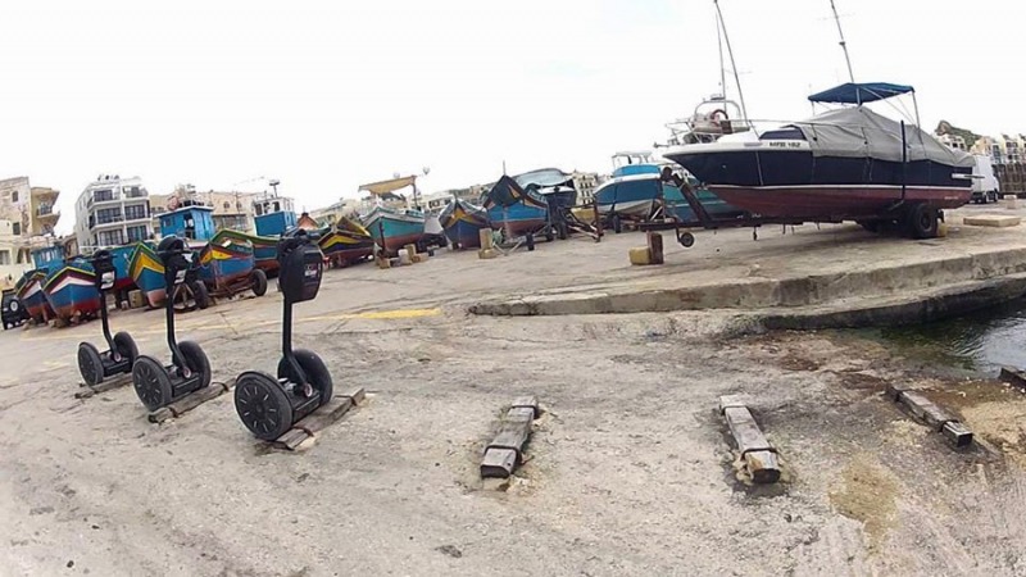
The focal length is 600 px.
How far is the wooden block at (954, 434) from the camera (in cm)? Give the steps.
Edge pixels: (945, 421), (969, 445)
True span ≈ 15.3 cm
Span in the image = √((969 - 945)² + (445 - 421)²) = 34 px
Distance = focal length × true span / span in the image = 600 × 15.3 / 34 = 270.0 cm
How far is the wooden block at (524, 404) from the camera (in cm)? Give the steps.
Edge pixels: (512, 401), (540, 413)
True span ≈ 18.8 cm
Span in the image = √((540 - 512)² + (413 - 401)²) = 30 px
Distance = focal length × true span / span in the image = 600 × 18.8 / 30 = 376.0 cm
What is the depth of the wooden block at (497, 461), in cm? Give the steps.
Edge pixels: (480, 463), (518, 463)
True span ≈ 17.4 cm
Span in the image = 518 - 480 = 38 px
Distance = focal length × true span / span in the image = 600 × 17.4 / 38 = 274.7 cm
